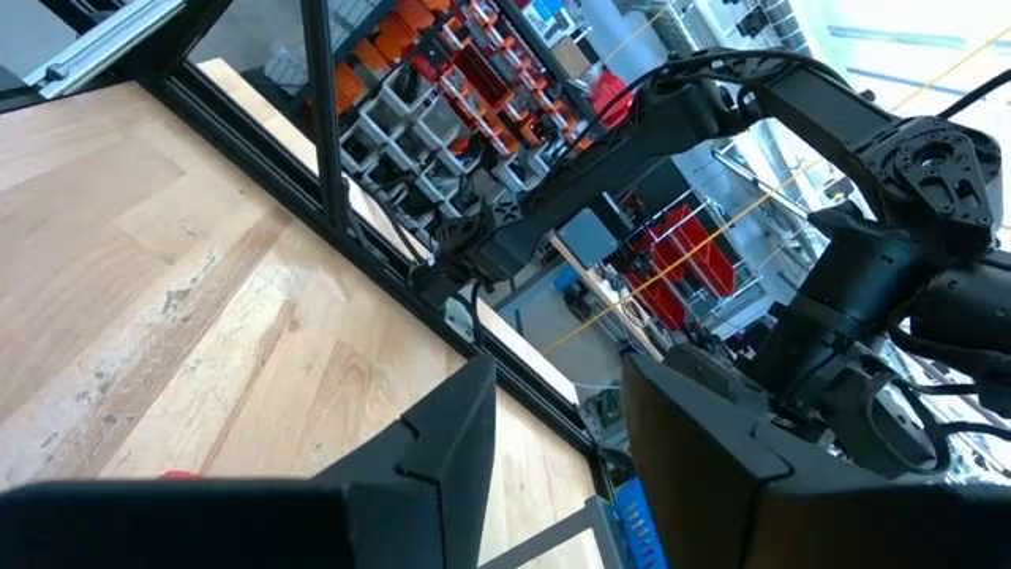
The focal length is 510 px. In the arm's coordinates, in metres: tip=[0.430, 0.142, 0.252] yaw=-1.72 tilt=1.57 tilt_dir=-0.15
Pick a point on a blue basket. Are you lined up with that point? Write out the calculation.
Blue basket: at (629, 498)
Where the gripper would land if lowered vertically: below the picture
Offset right in the picture ≈ 0.219 m
Offset up in the picture ≈ 0.207 m
Picture right, in the arm's axes = (cos(yaw), sin(yaw)) = (cos(-1.72), sin(-1.72)) = (-0.149, -0.989)
Picture up, in the arm's axes = (-sin(yaw), cos(yaw)) = (0.989, -0.149)
Move = offset right × picture right + offset up × picture up = 0.219 × (-0.149, -0.989) + 0.207 × (0.989, -0.149) = (0.172, -0.247) m
New position = tip + move = (0.430, 0.142) + (0.172, -0.247) = (0.602, -0.105) m
Distance to move = √(0.172² + (-0.247)²) = 0.301 m
Lined up (within 0.02 m)? 0.301 ≥ 0.02, so no
